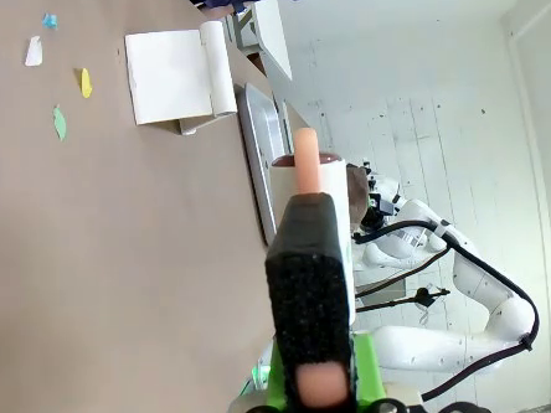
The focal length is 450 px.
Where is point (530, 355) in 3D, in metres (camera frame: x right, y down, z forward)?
(2.477, 1.428, 3.704)

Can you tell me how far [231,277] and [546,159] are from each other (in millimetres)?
3601

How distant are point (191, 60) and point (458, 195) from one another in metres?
3.71

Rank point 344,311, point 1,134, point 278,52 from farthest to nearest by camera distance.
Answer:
point 278,52
point 1,134
point 344,311

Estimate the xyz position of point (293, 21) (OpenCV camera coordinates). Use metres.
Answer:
(0.134, -1.719, 3.936)

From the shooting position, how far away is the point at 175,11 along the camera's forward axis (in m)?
0.62

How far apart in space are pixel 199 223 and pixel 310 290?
1.634ft

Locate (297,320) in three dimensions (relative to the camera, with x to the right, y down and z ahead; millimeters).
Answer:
(5, 26, 100)

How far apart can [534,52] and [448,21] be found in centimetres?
88.2

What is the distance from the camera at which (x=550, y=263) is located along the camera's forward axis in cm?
353.9

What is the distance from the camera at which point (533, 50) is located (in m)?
3.13

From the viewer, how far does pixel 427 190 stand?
12.551 ft

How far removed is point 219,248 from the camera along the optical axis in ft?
2.09

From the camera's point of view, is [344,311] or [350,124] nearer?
[344,311]

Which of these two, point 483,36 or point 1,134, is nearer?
point 1,134

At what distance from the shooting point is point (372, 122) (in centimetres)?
388.5

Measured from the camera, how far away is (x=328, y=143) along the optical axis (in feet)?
13.05

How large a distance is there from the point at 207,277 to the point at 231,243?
5.00 inches

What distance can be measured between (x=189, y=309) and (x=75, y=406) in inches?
9.11

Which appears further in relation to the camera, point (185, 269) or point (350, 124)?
point (350, 124)

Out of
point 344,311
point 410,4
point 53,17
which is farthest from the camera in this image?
point 410,4

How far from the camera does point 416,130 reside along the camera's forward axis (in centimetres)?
381.2

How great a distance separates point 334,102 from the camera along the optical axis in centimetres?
394.1
